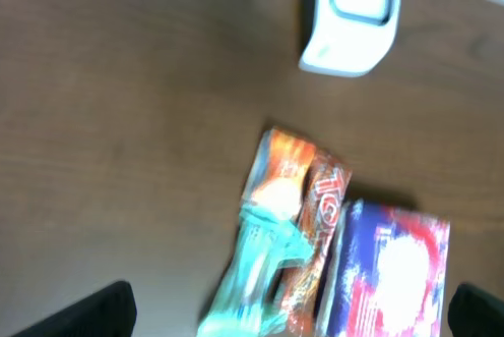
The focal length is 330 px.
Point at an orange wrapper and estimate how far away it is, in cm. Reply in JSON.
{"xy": [331, 174], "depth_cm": 35.0}
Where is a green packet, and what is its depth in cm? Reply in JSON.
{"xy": [243, 319], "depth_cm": 28.3}
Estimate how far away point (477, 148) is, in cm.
46.1
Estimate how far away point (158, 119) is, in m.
0.31
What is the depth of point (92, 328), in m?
0.08
